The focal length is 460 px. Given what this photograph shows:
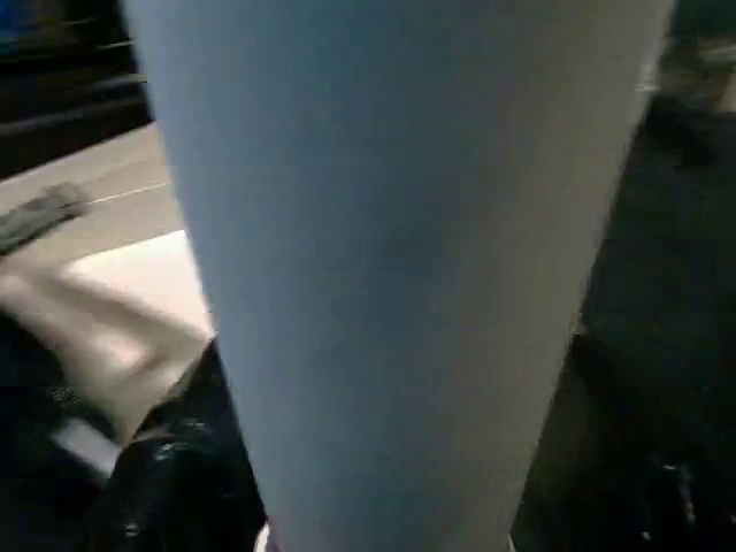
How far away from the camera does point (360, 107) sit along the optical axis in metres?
0.037

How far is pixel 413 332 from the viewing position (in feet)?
0.158

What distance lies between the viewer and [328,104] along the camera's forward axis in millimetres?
38

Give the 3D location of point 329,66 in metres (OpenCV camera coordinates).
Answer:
(-0.003, -0.017, 0.036)

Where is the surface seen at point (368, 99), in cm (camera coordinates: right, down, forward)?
(0.0, -1.5, 3.7)

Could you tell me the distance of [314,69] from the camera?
3.7cm

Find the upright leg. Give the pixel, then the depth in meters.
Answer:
(403, 230), 0.042 meters

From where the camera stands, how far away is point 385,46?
35mm

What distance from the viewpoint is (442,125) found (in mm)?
38

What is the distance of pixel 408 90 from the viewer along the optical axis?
3.6 cm

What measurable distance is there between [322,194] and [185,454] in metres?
0.043

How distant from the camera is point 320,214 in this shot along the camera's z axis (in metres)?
0.042
